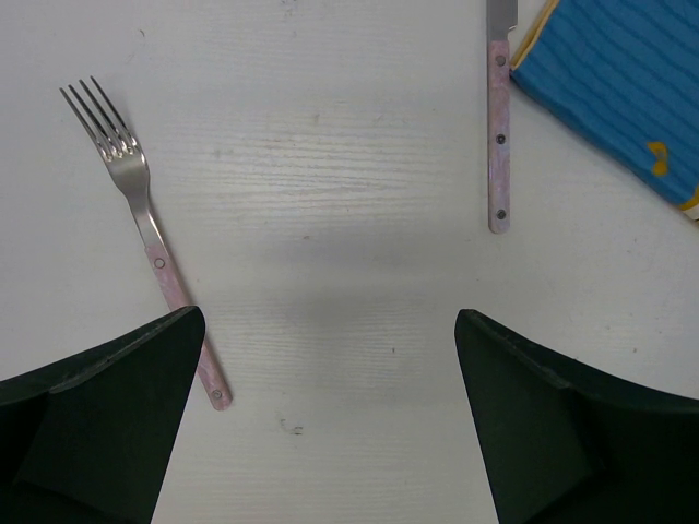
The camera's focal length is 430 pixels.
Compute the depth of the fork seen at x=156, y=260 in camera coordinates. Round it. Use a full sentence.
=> The z-distance from the camera to the fork seen at x=156, y=260 is 10 in.
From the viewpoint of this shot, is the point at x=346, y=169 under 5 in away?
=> no
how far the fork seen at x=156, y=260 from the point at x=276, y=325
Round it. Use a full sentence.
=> The Euclidean distance from the fork seen at x=156, y=260 to the point at x=276, y=325 measures 3 in.
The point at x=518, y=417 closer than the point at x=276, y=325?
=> yes
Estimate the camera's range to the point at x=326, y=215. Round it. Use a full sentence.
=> From where the picture was taken, the point at x=326, y=215 is about 11 in away.
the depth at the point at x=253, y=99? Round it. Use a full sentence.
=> From where the picture was taken, the point at x=253, y=99 is about 10 in away.
